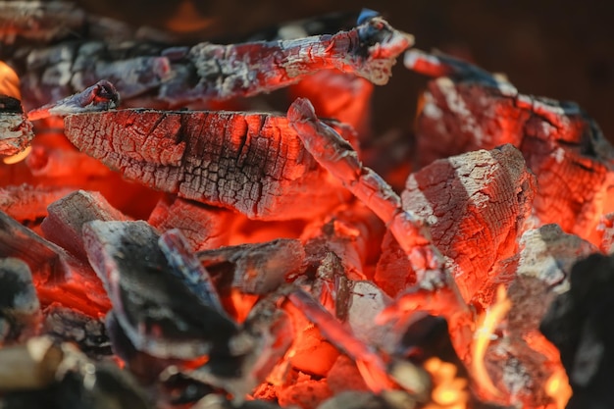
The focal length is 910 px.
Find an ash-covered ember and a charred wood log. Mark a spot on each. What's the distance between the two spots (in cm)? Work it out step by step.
Ash-covered ember: at (212, 159), depth ≈ 43.7 cm
Charred wood log: at (208, 65), depth ≈ 47.3 cm
Offset in the image plane ≈ 5.1 cm
Depth offset = 47.3 - 43.7 = 3.6 cm
Distance = √(offset in the image plane² + depth offset²) = √(5.1² + 3.6²) = 6.2 cm
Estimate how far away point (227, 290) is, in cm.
37.8
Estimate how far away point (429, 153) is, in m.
0.536
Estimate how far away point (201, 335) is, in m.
0.351
